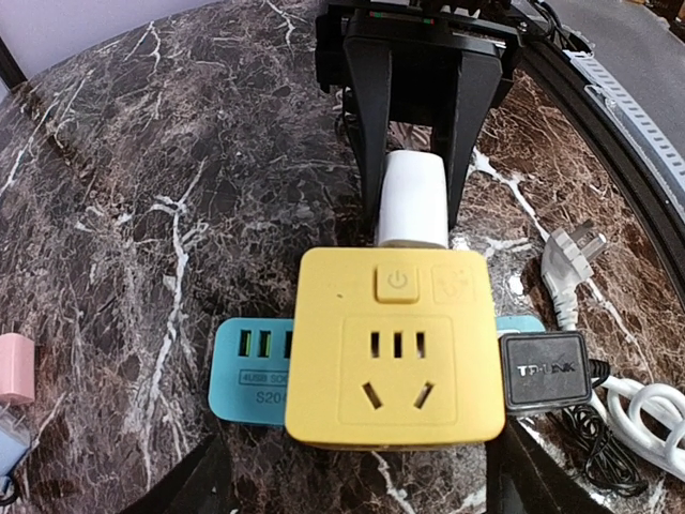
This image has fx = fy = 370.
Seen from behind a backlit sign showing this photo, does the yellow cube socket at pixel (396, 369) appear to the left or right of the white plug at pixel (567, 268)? Right.
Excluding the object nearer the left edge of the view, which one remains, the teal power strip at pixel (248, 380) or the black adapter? The black adapter.
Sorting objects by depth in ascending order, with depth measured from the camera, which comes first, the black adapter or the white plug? The black adapter.
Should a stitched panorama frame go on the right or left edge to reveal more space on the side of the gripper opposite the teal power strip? Right.
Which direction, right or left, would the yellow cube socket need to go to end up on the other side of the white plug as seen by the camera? Right.
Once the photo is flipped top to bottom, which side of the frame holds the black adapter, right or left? Right.
